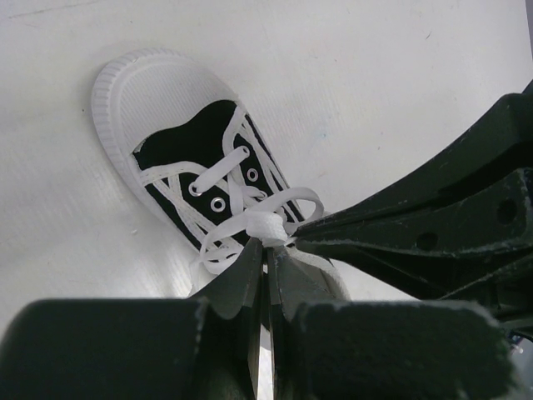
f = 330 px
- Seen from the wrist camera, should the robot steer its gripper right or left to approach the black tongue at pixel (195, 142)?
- Left
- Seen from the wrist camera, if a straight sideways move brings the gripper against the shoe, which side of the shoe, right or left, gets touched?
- Right
